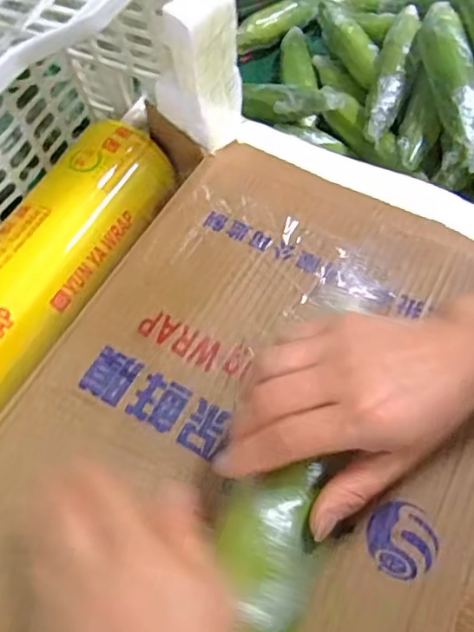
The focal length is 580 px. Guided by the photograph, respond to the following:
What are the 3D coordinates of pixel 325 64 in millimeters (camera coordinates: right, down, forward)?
(141, -399, 881)

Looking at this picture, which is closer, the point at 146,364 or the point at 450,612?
the point at 450,612

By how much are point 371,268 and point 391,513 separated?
16.8cm

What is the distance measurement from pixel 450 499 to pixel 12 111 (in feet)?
1.49

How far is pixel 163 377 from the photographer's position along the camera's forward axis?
1.292 feet

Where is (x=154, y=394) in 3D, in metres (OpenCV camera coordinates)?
(-0.054, 0.051, 0.389)

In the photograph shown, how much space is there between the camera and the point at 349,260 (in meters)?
0.42

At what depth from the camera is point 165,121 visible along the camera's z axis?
19.29 inches

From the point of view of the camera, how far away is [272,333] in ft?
1.31

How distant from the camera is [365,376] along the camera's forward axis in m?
0.28

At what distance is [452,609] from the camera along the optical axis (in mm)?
323

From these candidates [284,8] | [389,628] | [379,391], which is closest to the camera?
[379,391]

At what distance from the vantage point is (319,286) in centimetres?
41.5

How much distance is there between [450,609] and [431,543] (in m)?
0.03

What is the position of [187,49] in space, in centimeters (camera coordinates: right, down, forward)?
(-3.5, -19.3, 40.5)

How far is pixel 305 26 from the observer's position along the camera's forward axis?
97.8 cm

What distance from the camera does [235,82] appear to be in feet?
1.59

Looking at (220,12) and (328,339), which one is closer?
(328,339)

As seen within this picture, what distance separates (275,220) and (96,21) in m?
0.18

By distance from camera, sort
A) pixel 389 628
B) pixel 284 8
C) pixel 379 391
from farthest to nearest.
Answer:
pixel 284 8
pixel 389 628
pixel 379 391

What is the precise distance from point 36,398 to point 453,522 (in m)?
0.27

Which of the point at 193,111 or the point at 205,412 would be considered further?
the point at 193,111

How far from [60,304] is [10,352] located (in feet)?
0.17
